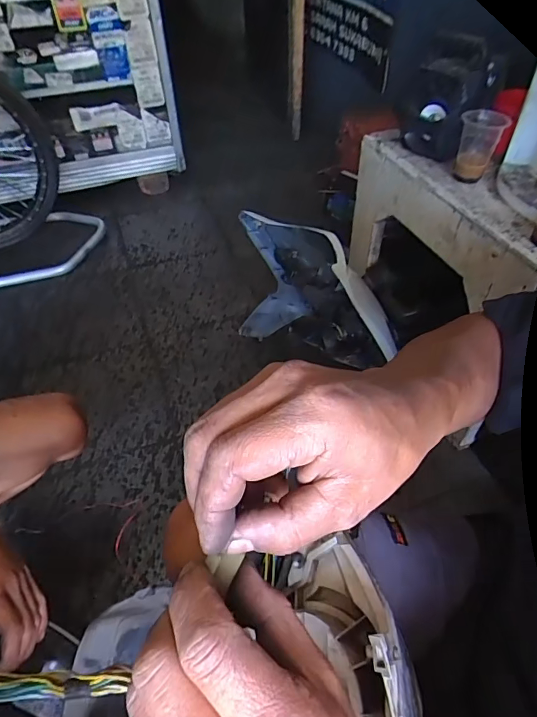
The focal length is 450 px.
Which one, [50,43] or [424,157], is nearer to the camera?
[424,157]

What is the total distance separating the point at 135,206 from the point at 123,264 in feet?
1.015

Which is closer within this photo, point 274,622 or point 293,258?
point 274,622

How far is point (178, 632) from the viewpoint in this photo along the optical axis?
0.541 feet

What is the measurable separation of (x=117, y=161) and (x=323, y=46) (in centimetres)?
81.3

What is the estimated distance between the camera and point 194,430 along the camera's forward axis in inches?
7.88

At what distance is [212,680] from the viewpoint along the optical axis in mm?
152

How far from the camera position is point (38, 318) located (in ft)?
3.842

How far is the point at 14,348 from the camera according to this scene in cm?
104.0

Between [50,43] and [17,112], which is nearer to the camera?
[17,112]

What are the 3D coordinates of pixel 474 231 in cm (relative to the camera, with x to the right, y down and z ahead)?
(30.5, -18.7, 66.2)

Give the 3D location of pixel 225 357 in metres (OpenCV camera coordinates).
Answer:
(-0.101, -0.002, 1.042)

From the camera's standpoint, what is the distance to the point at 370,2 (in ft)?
4.126

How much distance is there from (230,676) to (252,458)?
0.073 m

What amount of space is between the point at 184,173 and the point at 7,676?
1.517 meters

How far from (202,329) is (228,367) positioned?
0.133 metres

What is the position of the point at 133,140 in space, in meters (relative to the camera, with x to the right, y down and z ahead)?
(-0.419, -0.677, 1.387)

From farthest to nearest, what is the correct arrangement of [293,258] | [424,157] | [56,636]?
[293,258] → [424,157] → [56,636]

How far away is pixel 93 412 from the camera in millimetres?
933

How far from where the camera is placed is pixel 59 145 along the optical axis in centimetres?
134.1

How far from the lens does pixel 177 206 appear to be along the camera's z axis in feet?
4.691

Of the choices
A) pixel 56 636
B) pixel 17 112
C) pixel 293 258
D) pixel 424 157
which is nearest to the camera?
pixel 56 636

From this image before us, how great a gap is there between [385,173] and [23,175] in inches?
38.05
